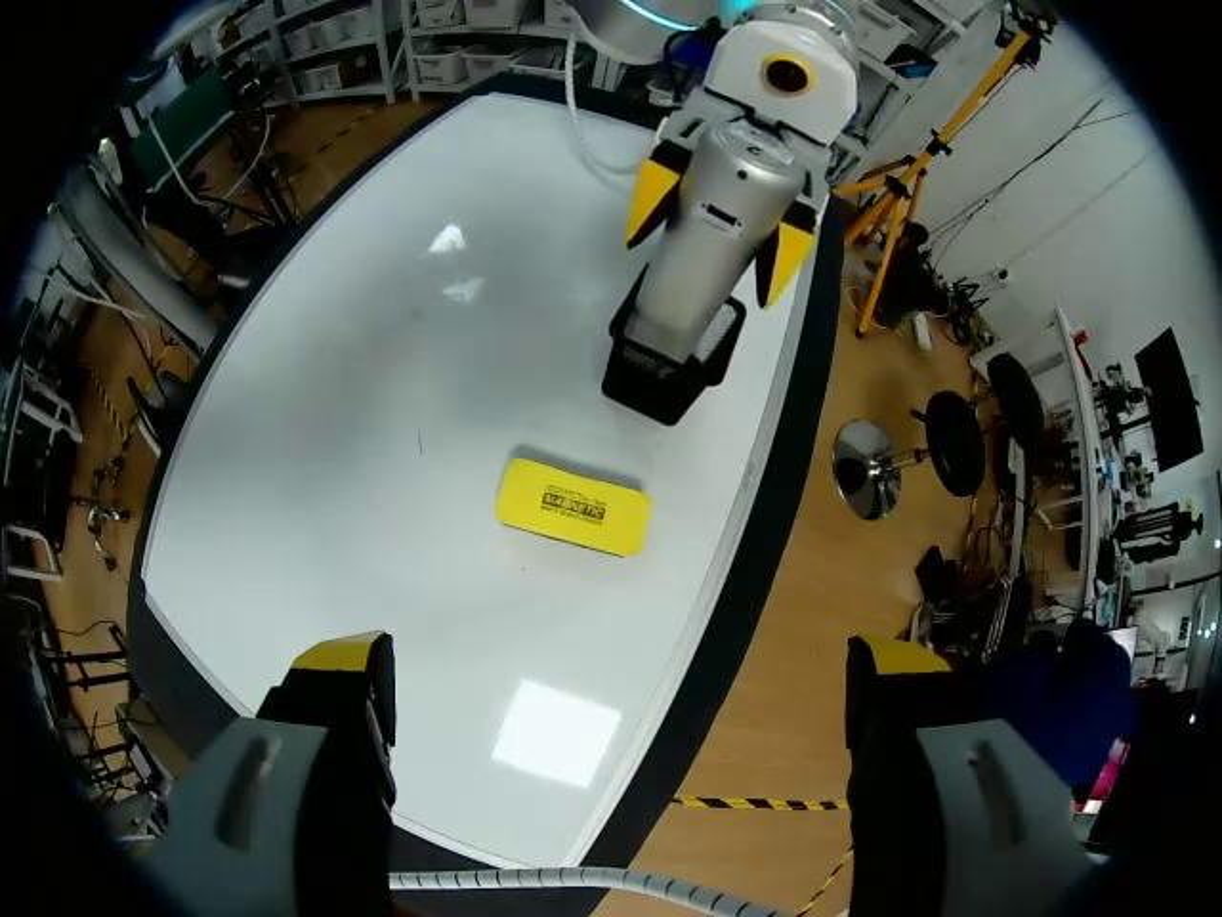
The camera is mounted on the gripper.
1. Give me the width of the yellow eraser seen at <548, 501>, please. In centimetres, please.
A gripper closing on the yellow eraser seen at <548, 501> needs an opening of about 5 cm.
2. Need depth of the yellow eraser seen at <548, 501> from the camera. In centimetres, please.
Looking through the camera, the yellow eraser seen at <548, 501> is about 28 cm away.
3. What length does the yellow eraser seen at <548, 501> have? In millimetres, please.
The physical length of the yellow eraser seen at <548, 501> comes to roughly 109 mm.
